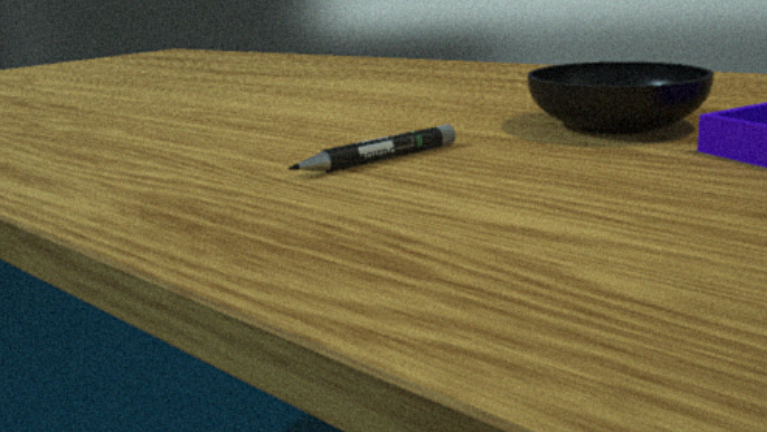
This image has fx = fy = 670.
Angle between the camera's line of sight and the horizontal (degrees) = 20
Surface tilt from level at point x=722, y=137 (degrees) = 90
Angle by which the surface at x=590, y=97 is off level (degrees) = 82
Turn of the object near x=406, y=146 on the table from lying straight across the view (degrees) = 34
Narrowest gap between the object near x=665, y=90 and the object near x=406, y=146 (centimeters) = 7.0
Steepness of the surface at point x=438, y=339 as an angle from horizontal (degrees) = 0
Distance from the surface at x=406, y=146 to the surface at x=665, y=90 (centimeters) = 17.6
